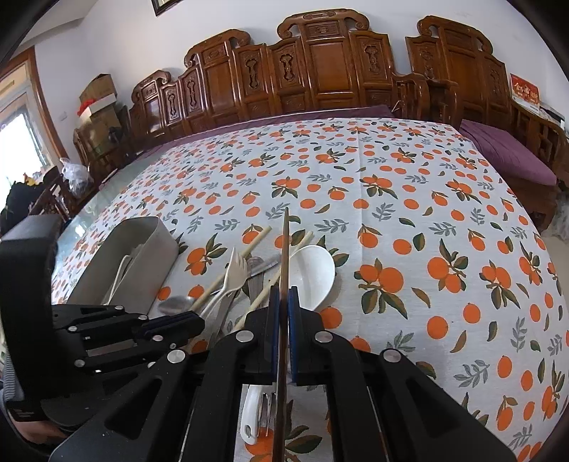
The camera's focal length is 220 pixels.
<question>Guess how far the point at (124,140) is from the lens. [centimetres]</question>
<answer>It's roughly 143.3 centimetres from the lens.</answer>
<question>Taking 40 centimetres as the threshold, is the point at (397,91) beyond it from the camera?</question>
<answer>yes</answer>
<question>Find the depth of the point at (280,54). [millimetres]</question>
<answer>That's 927 millimetres.</answer>
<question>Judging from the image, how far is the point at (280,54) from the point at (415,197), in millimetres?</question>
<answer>Best guess: 1235 millimetres.</answer>
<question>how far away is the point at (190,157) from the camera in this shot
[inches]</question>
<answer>The camera is 22.5 inches from the point at (190,157).</answer>
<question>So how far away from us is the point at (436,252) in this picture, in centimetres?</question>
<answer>It's roughly 18.9 centimetres from the lens.</answer>
